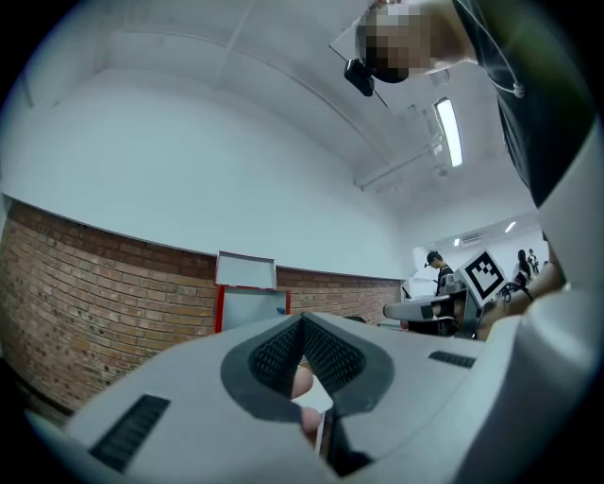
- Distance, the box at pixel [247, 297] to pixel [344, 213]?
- Approximately 1.36 metres
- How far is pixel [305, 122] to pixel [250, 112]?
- Approximately 0.70 metres
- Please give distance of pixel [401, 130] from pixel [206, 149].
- Approximately 2.49 metres
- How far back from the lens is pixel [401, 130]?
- Approximately 1.54 metres
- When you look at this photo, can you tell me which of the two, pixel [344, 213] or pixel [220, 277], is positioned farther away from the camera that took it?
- Pixel [344, 213]
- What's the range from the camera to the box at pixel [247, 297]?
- Approximately 0.70 metres
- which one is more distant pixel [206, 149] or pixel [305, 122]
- Pixel [305, 122]
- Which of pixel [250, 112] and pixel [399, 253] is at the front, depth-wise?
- Pixel [250, 112]
